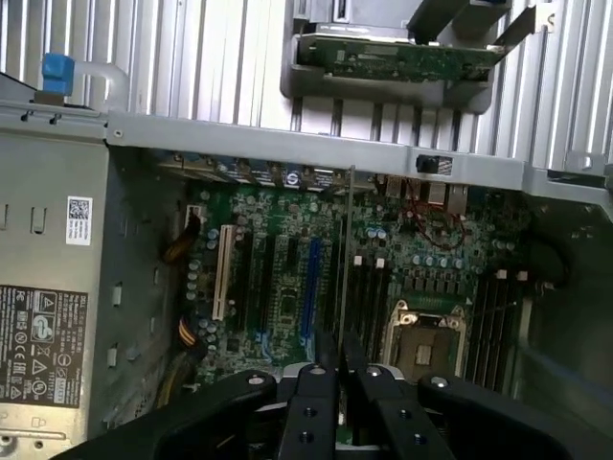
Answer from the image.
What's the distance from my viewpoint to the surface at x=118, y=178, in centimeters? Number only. 21.4
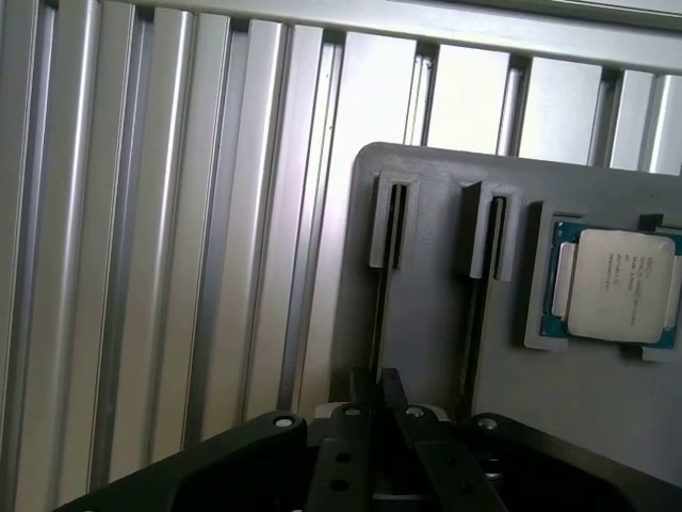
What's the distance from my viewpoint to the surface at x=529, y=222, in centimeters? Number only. 16.9
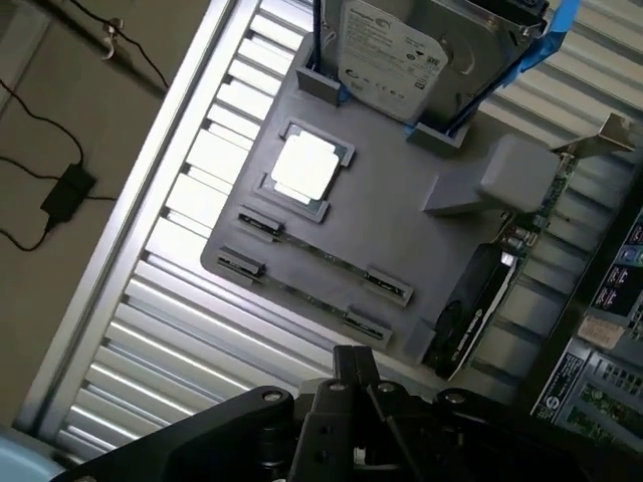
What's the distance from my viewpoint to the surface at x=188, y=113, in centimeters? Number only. 32.3
